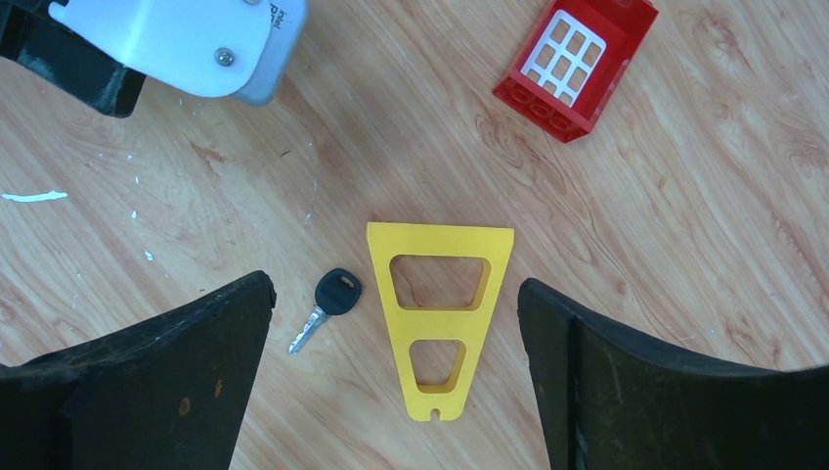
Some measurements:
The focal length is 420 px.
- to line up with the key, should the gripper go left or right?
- left
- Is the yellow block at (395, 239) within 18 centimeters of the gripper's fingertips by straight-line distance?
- yes
